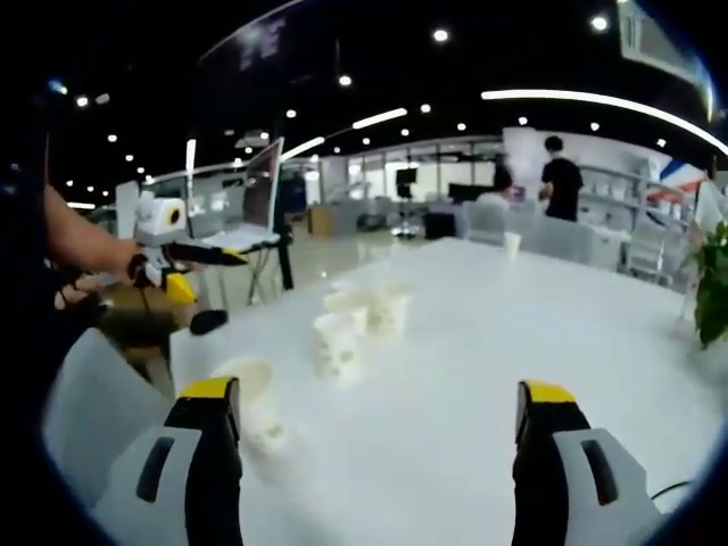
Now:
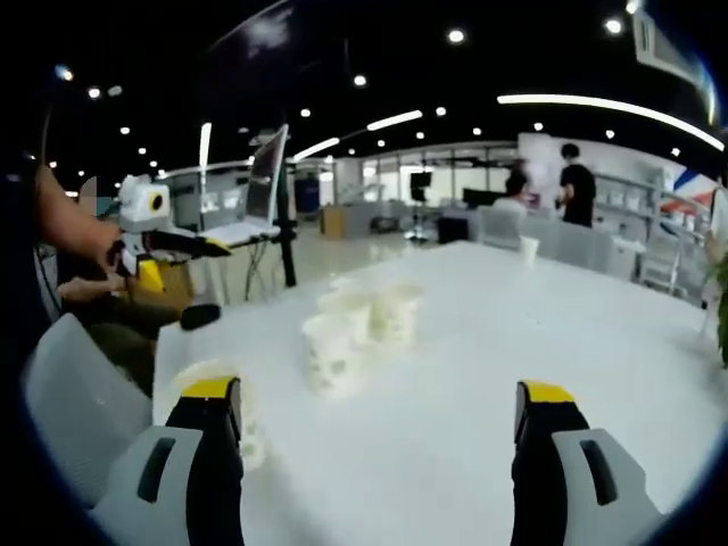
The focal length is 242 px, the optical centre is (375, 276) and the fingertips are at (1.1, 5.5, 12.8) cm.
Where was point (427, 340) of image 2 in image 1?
[420, 335]
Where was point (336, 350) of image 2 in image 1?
[344, 343]
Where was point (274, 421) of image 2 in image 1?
[290, 411]
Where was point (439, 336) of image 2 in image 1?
[432, 330]
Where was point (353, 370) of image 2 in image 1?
[358, 359]
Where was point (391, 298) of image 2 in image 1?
[386, 296]
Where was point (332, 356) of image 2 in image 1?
[341, 347]
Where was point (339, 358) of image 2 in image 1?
[347, 349]
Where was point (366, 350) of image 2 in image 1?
[367, 344]
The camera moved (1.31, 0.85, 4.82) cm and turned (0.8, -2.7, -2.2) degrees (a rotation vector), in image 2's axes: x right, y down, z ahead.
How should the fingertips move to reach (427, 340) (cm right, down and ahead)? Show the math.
Same point in image 1: (420, 335)
Lens distortion: small
With the camera's turn undone = (420, 335) rotated by (-0.8, 2.7, 2.2) degrees = (430, 341)
Disparity in x = 430 - 427 = 3 px, too small to triangulate
Depth ≈ 35.9 cm
Right of the camera ≈ 7.9 cm
Down from the camera ≈ 10.0 cm
Offset = (right, down, depth) - fingertips = (7.9, 10.0, 35.9) - (1.1, 5.5, 12.8) = (6.8, 4.5, 23.1) cm
Would closing now pinch that exact spot? no
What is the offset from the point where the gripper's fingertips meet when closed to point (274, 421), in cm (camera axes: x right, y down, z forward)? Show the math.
Same point in image 1: (290, 411)
Lens distortion: too large to triangulate
Depth ≈ 20.8 cm
Right of the camera ≈ -10.8 cm
Down from the camera ≈ 15.6 cm
Offset = (right, down, depth) - fingertips = (-10.8, 15.6, 20.8) - (1.1, 5.5, 12.8) = (-11.9, 10.1, 8.0) cm
Would closing now pinch that exact spot? no
